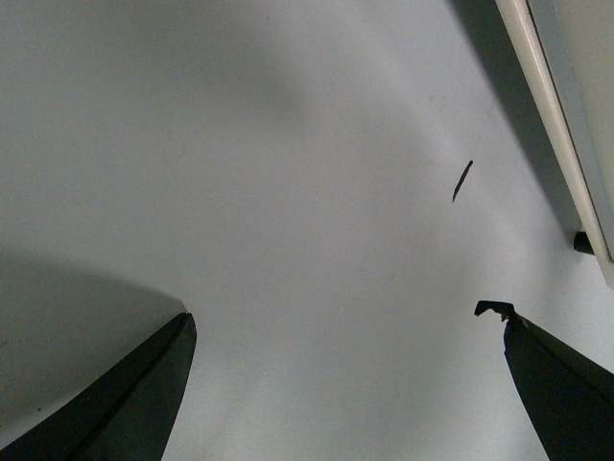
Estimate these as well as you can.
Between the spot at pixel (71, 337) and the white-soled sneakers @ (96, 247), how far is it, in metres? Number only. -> No white-soled sneakers visible
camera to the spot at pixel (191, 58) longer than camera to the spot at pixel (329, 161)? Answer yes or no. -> No
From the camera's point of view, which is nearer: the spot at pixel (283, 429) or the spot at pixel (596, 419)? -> spot at pixel (596, 419)
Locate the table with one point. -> (462, 179)
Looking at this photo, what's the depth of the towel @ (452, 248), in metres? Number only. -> Not in the image
